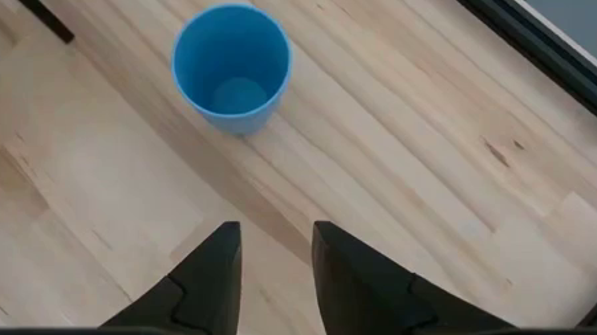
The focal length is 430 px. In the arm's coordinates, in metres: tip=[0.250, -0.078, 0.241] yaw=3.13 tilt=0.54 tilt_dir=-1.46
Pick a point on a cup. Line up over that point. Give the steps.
Cup: at (231, 64)
Where the gripper would land: (277, 239)
Gap right in the image ≈ -0.037 m
Gap up in the image ≈ 0.145 m
Image right, in the arm's axes = (cos(yaw), sin(yaw)) = (cos(3.13), sin(3.13)) = (-1.000, 0.012)
Image up, in the arm's axes = (-sin(yaw), cos(yaw)) = (-0.012, -1.000)
Move = gap right · image right + gap up · image up = -0.037 · (-1.000, 0.012) + 0.145 · (-0.012, -1.000) = (0.035, -0.145) m
New position = tip + move = (0.250, -0.078) + (0.035, -0.145) = (0.285, -0.223) m
Length of the move = √(0.035² + (-0.145)²) = 0.149 m
Lined up already (within 0.02 m)? 0.149 ≥ 0.02, so no
